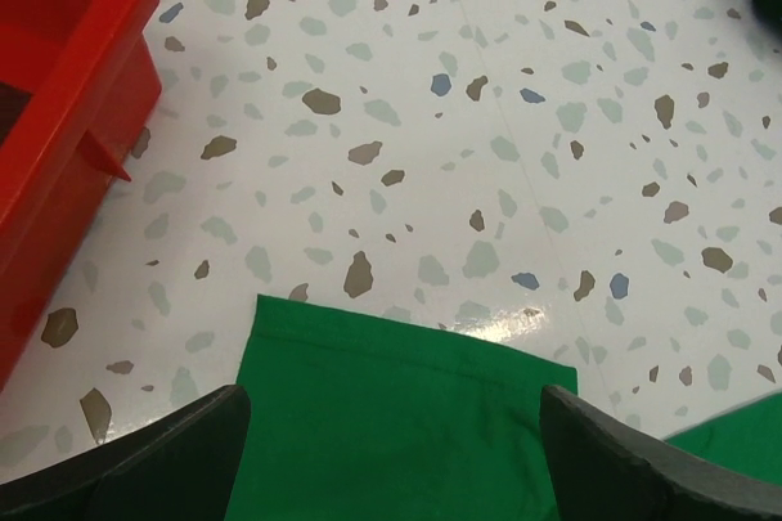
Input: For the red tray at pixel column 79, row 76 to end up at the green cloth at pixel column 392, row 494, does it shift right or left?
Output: right
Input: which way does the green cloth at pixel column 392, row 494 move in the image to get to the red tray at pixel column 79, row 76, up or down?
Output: up
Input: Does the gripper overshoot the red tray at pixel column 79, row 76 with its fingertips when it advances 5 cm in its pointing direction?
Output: no
